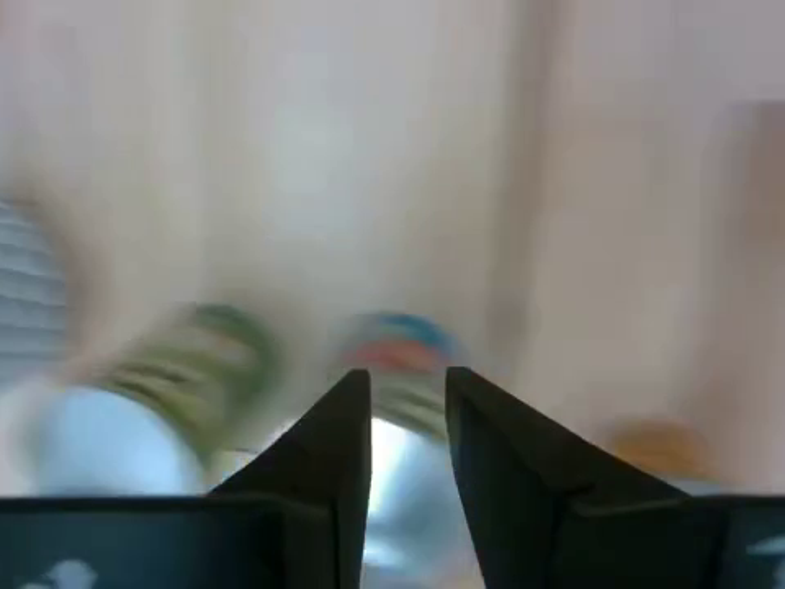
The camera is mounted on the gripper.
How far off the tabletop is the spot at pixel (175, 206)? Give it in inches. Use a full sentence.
Measured up from the tabletop, the spot at pixel (175, 206) is at 0.0 in.
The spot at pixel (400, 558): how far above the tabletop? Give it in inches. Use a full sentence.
The spot at pixel (400, 558) is 5.5 in above the tabletop.
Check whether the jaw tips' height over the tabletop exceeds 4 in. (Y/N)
Y
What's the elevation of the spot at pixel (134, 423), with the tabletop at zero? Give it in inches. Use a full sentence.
The spot at pixel (134, 423) is 5.5 in above the tabletop.
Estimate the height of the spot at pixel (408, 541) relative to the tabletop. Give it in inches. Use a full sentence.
The spot at pixel (408, 541) is 5.5 in above the tabletop.
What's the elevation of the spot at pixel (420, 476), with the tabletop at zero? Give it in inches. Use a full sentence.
Measured up from the tabletop, the spot at pixel (420, 476) is at 5.5 in.
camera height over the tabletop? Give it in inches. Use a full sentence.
The lens's height over the tabletop is 11.4 in.
